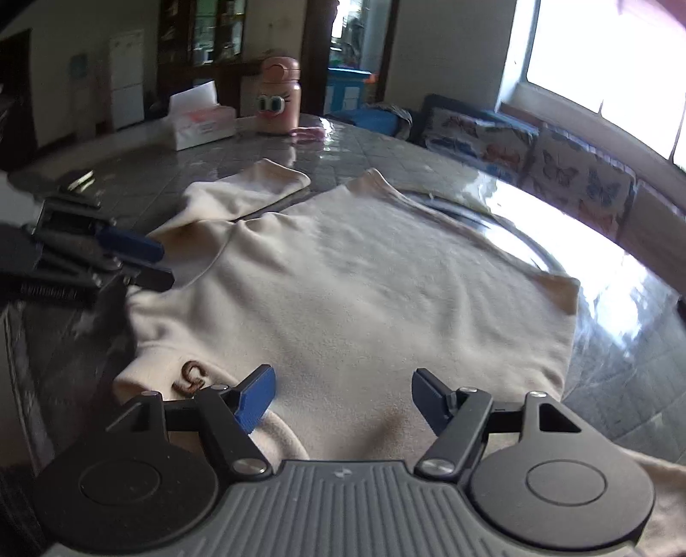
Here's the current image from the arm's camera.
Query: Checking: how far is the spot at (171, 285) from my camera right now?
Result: About 20 centimetres
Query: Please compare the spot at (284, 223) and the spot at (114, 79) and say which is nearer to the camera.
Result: The spot at (284, 223)
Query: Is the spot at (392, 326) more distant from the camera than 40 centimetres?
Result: Nope
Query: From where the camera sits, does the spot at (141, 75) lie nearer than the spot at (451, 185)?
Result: Nope
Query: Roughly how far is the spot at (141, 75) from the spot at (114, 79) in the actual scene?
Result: About 41 centimetres
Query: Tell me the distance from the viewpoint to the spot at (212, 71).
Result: About 190 centimetres
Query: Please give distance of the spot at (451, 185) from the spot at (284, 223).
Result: About 30 centimetres
